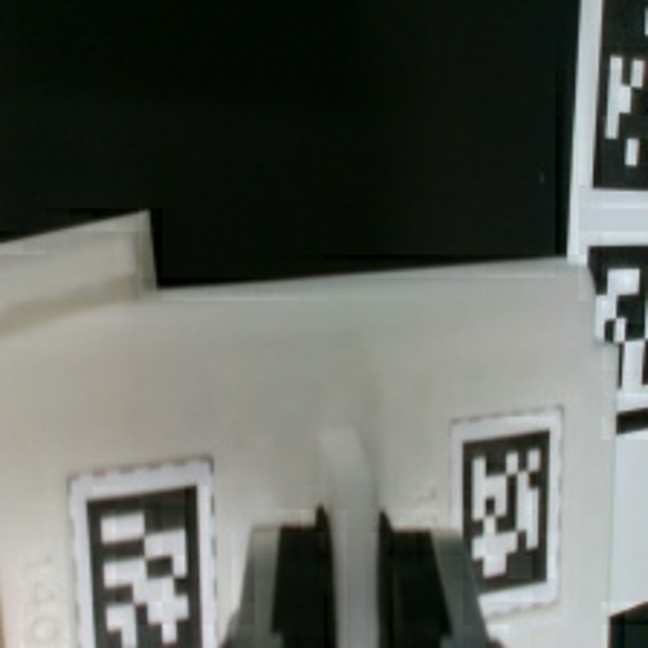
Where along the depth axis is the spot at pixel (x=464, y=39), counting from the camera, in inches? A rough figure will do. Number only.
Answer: 7
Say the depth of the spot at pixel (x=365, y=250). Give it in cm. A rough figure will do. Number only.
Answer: 16
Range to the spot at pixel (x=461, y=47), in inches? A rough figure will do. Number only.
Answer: 7
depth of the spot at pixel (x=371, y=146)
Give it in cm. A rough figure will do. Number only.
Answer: 16
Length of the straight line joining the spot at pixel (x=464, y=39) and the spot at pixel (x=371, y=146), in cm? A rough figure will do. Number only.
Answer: 4
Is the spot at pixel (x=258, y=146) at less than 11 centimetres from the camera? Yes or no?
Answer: No
